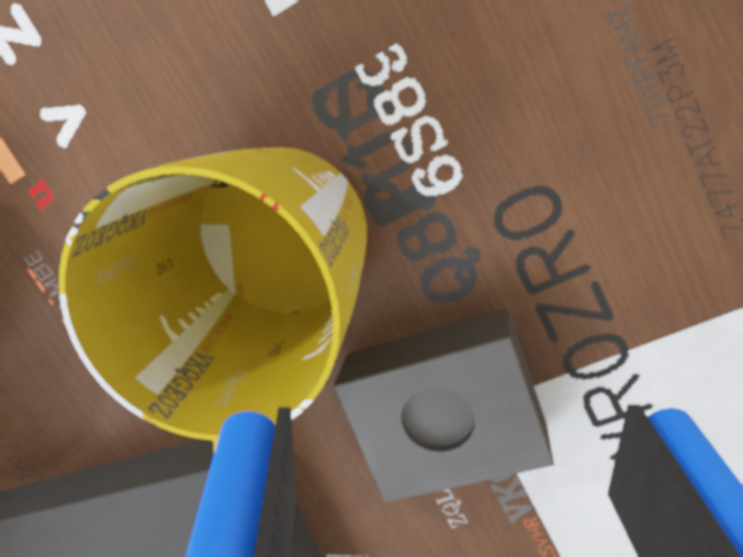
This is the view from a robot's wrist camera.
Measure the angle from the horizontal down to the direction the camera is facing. approximately 69°
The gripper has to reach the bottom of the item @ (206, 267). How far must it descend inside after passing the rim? approximately 7.0 centimetres
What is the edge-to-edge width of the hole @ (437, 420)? approximately 2.5 centimetres
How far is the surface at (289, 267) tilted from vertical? approximately 90°
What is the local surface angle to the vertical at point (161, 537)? approximately 90°
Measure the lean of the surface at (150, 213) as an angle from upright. approximately 5°
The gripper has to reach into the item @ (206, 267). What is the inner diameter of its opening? approximately 6.8 centimetres
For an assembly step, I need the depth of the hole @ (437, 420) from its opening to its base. approximately 0.4 centimetres
